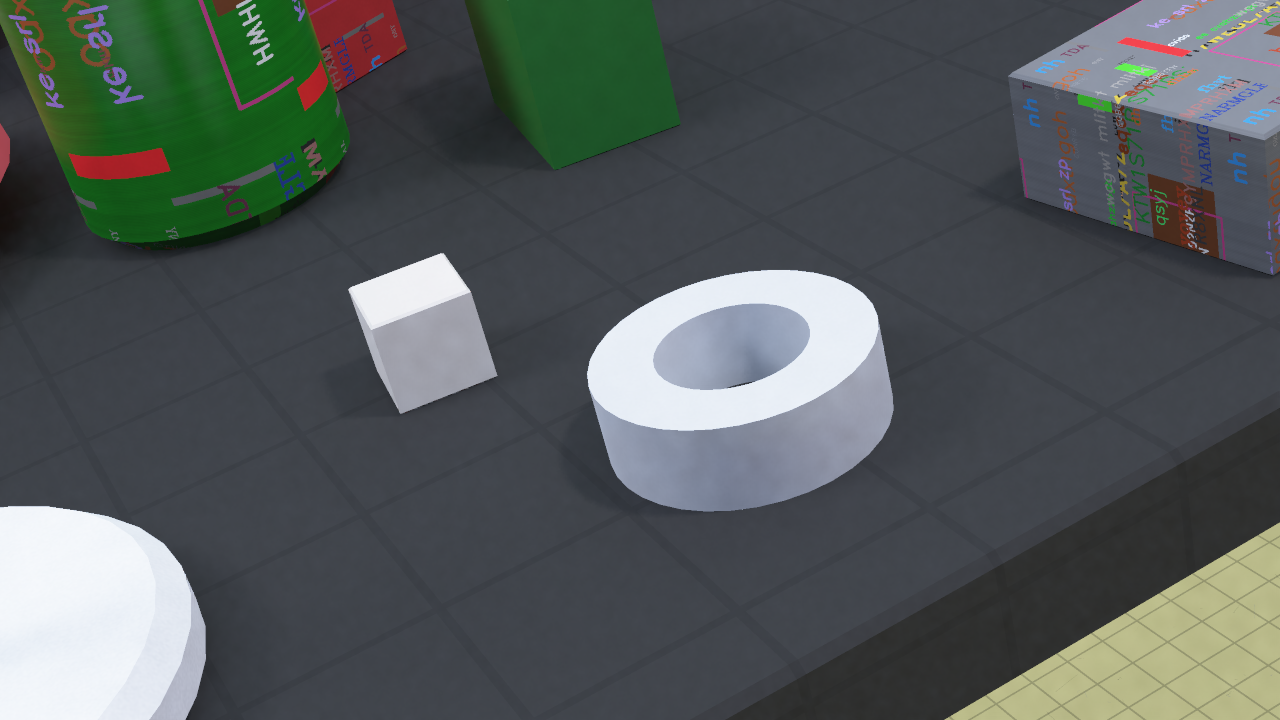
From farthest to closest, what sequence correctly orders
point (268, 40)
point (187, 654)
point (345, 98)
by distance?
point (345, 98)
point (268, 40)
point (187, 654)

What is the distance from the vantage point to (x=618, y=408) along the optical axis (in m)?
0.355

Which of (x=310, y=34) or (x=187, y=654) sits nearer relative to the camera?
(x=187, y=654)

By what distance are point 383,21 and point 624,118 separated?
0.452 feet

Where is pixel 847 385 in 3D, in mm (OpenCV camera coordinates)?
(39, 5, 347)

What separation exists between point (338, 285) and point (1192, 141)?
21.7 cm

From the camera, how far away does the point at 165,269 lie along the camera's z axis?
510mm

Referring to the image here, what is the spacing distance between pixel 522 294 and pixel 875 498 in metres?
0.133

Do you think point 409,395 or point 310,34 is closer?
point 409,395

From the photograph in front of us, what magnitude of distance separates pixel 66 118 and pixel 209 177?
1.63 inches

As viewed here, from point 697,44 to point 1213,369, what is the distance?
24.8 cm

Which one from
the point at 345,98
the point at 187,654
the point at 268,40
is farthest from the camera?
the point at 345,98

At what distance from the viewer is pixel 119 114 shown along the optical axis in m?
0.492

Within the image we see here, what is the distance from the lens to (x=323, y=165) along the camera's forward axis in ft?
1.719

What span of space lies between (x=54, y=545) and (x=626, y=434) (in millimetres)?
116

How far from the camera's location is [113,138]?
0.496 meters

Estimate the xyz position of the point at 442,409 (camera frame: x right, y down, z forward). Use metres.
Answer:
(-0.044, 0.011, 0.409)

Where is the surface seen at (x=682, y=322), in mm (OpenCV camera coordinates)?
(9, -8, 378)

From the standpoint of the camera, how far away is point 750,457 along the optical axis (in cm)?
34.4

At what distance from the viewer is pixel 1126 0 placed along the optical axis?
0.516 meters

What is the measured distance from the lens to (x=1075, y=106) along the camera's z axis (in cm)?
40.1

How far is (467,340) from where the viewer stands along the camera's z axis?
1.340 feet

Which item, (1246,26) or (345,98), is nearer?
(1246,26)
